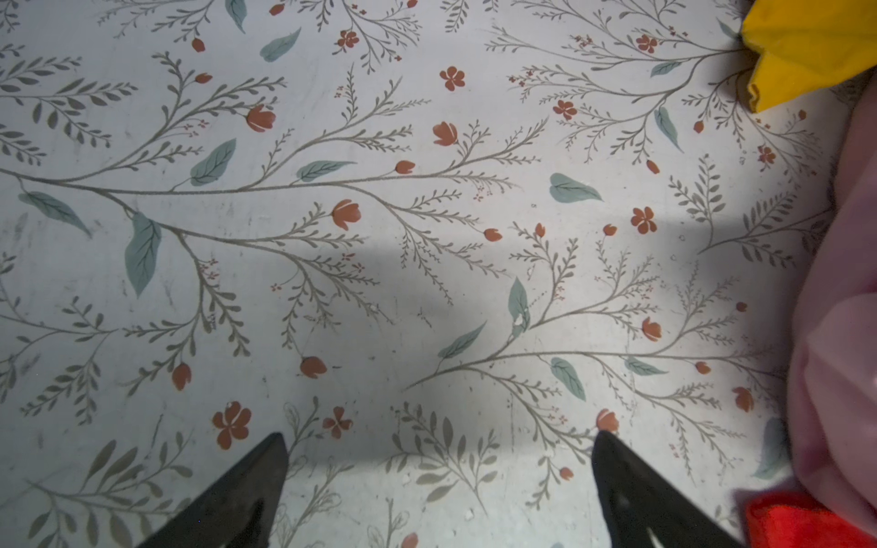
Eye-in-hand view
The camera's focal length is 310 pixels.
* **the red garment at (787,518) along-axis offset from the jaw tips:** 15 millimetres
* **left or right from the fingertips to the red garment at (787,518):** right
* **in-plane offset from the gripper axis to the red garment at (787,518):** right 160 millimetres, then down 69 millimetres
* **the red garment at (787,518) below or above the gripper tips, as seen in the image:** below
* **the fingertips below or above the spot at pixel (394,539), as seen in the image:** above
